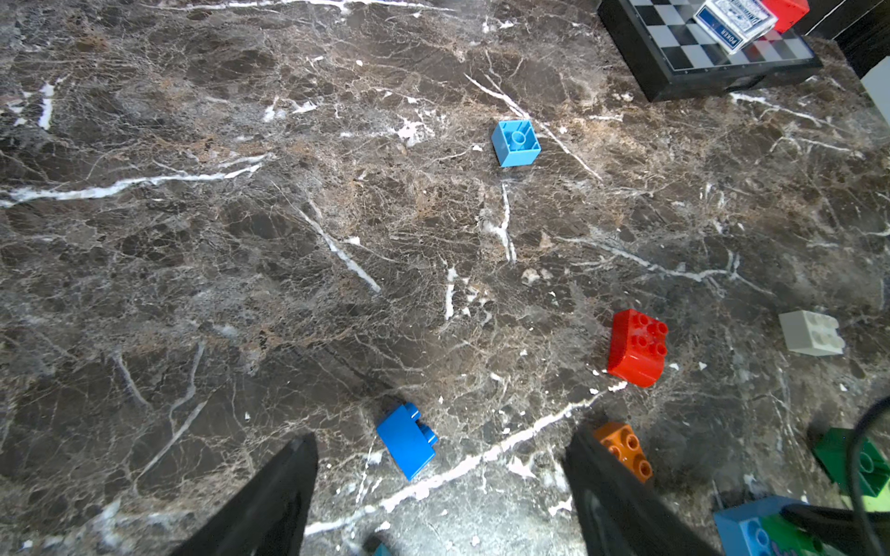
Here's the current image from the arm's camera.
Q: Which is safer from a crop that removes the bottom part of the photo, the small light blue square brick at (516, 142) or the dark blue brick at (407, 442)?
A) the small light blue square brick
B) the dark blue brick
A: A)
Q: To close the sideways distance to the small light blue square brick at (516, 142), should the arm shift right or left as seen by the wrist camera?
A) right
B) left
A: A)
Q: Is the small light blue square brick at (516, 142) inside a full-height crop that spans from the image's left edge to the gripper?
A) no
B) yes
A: A)
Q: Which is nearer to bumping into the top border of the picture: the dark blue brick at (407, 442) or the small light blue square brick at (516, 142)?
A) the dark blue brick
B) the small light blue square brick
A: B)
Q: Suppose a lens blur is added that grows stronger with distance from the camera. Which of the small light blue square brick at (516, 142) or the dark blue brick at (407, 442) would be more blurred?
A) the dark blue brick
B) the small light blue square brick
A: B)
